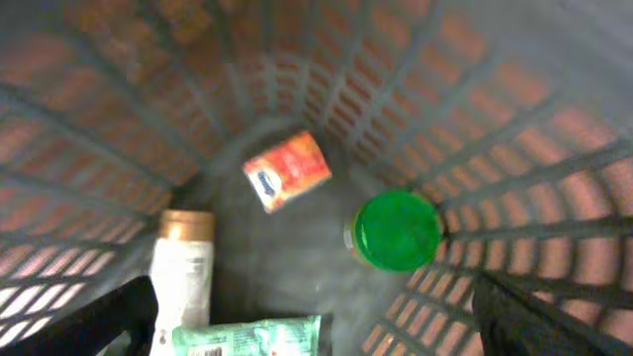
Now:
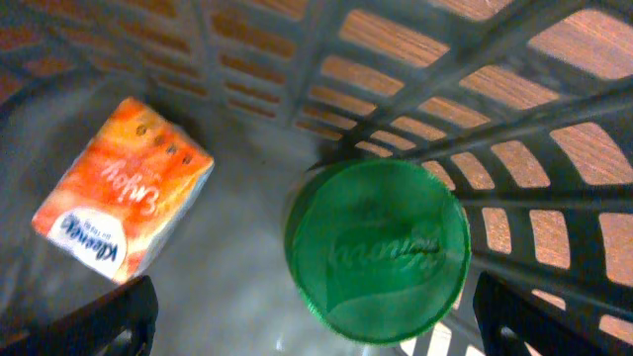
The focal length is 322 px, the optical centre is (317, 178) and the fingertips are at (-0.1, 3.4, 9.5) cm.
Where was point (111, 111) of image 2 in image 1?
[297, 133]
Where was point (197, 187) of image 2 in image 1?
[318, 184]
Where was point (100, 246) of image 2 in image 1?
[268, 188]
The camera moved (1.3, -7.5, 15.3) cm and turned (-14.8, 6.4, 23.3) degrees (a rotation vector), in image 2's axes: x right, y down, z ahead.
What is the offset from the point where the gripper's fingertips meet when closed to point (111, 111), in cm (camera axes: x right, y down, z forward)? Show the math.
Match in image 1: (297, 133)
Lens distortion: small
With the camera's turn undone = (297, 133) rotated by (14.8, -6.4, -23.3) degrees = (223, 64)
Shift in x = 223 - 111 = 112 px
Pixels from centre = 223 - 317 = -94 px
Depth = (focal length · move right - pixels from centre · move ahead) / shift = (322 · 1.3 - (-94) · 15.3) / 112 = (418.6 - (-1438.2)) / 112 = 1856.8 / 112 = 16.6 cm
Right of the camera = (x - centre x) · depth / focal length = (111 - 317) · 16.6 / 322 = -10.6 cm
Down from the camera = (y - centre y) · depth / focal length = (111 - 178) · 16.6 / 322 = -3.5 cm
From the fingertips = (right, down, depth) - fingertips = (-10.6, -3.5, 16.6) - (-0.1, 3.4, 9.5) = (-10.5, -6.9, 7.1) cm
Between the fingers? no
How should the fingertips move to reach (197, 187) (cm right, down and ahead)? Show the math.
Match in image 1: (318, 184)
Lens distortion: small
With the camera's turn undone = (318, 184) rotated by (14.8, -6.4, -23.3) degrees = (267, 108)
Shift in y = 108 - 187 = -79 px
Pixels from centre = 108 - 178 = -70 px
Depth = (focal length · move down - pixels from centre · move ahead) / shift = (322 · (-7.5) - (-70) · 15.3) / (-79) = (-2415 - (-1071)) / (-79) = -1344 / (-79) = 17.0 cm
Right of the camera = (x - centre x) · depth / focal length = (197 - 317) · 17.0 / 322 = -6.3 cm
Down from the camera = (y - centre y) · depth / focal length = (187 - 178) · 17.0 / 322 = 0.5 cm
From the fingertips = (right, down, depth) - fingertips = (-6.3, 0.5, 17.0) - (-0.1, 3.4, 9.5) = (-6.2, -2.9, 7.5) cm
Between the fingers? no
